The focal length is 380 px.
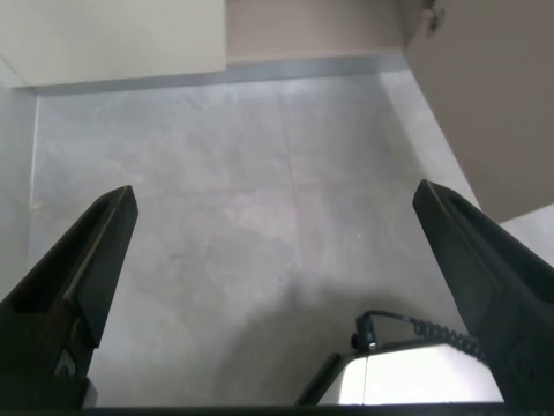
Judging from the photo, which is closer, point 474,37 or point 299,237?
point 474,37

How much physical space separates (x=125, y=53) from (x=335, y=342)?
0.65 m

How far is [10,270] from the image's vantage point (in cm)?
64.3

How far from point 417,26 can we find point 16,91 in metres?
0.80

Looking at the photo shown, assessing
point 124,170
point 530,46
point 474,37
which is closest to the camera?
point 530,46

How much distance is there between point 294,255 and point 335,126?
31.8cm

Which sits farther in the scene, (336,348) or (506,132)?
(336,348)

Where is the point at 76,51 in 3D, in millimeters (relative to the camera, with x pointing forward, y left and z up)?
(619, 342, 268)

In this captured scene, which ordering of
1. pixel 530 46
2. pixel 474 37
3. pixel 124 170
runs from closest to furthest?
pixel 530 46
pixel 474 37
pixel 124 170

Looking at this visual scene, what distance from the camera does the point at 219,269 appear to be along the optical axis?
73.7cm

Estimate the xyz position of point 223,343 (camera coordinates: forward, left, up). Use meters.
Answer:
(0.694, 0.101, -0.253)

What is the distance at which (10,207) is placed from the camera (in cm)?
66.3

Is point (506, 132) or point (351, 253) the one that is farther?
point (351, 253)

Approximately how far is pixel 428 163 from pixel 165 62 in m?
0.60

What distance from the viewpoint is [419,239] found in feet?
2.65

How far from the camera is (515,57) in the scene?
1.854 feet

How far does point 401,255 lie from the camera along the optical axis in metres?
0.79

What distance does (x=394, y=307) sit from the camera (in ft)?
2.48

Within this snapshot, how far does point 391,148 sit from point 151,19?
56.3cm

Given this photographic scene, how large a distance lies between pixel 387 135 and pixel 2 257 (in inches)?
32.16

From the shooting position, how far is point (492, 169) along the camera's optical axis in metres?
0.65

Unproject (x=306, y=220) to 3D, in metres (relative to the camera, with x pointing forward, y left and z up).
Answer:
(0.790, -0.060, -0.025)

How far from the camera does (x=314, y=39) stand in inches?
28.91
